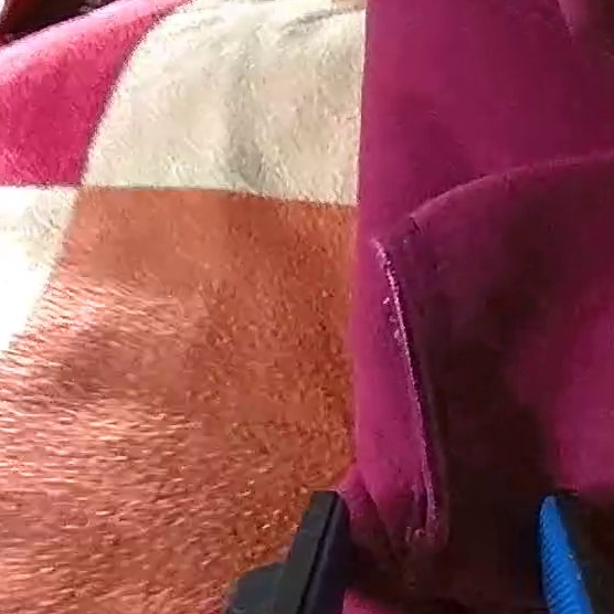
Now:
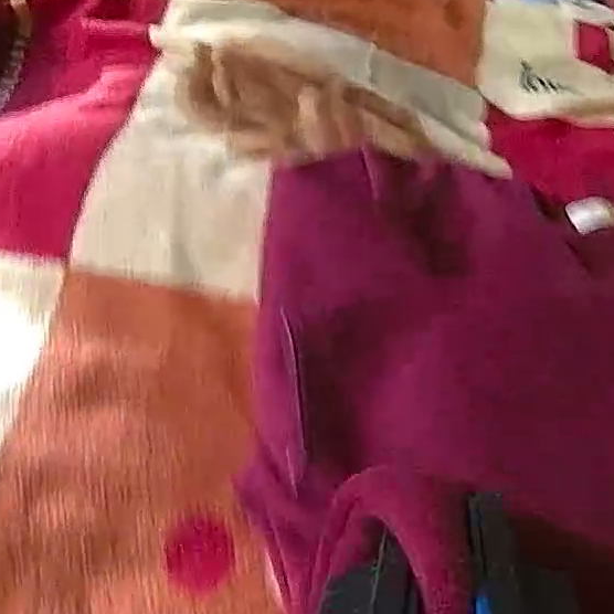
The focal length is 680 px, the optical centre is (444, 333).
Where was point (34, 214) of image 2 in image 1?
[49, 129]
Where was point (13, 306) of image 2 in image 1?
[13, 248]
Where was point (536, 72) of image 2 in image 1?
out of view
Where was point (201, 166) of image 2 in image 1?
[287, 24]
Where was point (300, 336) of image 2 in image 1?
[415, 246]
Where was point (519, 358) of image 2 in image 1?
out of view
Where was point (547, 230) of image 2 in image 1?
out of view
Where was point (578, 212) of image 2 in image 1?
out of view
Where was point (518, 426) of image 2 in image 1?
out of view
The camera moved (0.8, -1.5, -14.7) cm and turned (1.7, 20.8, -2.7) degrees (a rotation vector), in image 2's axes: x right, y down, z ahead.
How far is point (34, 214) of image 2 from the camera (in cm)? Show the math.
Match in image 1: (49, 129)
Lens distortion: too large to triangulate
Depth by eye: about 28.5 cm
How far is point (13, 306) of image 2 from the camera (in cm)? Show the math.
Match in image 1: (13, 248)
Lens distortion: too large to triangulate
Depth by eye: about 26.6 cm
